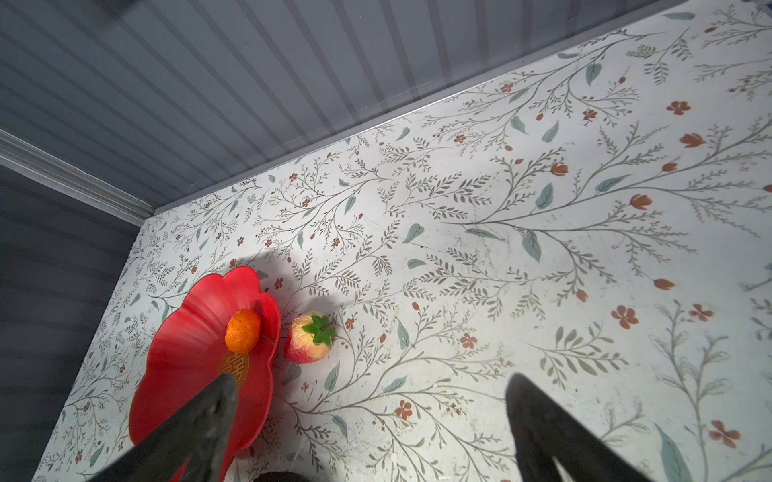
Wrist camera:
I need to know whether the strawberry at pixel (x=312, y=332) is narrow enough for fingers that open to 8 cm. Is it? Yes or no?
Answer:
Yes.
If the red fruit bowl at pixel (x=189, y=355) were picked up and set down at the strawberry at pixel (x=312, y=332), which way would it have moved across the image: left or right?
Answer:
Right.
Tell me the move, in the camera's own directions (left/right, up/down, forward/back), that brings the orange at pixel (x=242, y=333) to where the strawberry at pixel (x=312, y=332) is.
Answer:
Right: 10.1 cm, up: 1.9 cm and back: 5.2 cm.
